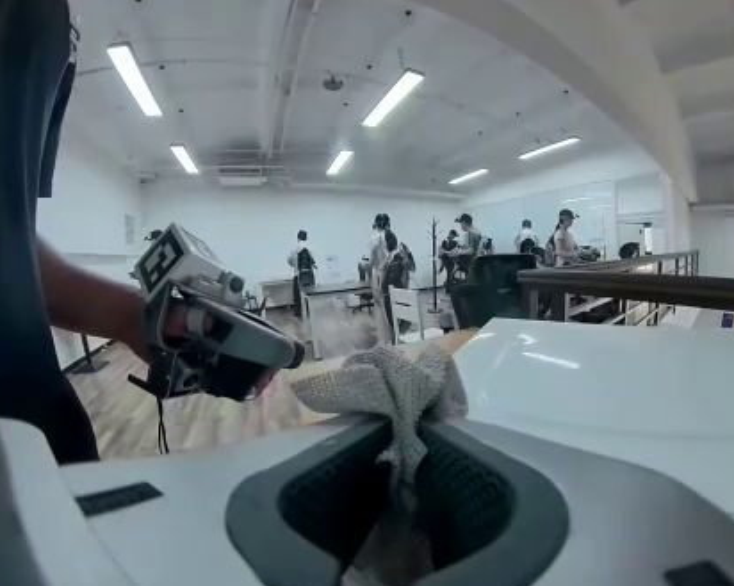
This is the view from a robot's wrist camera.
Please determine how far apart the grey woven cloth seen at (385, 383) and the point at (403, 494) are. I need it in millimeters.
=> ~50 mm
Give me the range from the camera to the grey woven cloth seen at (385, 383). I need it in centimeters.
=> 10.5 cm from the camera.
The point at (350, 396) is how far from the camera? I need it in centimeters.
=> 10.4 cm.
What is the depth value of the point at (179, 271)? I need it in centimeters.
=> Roughly 23.0 cm.
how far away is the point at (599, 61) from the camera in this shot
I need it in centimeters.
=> Depth: 94.9 cm.
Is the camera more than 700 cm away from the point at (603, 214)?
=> No
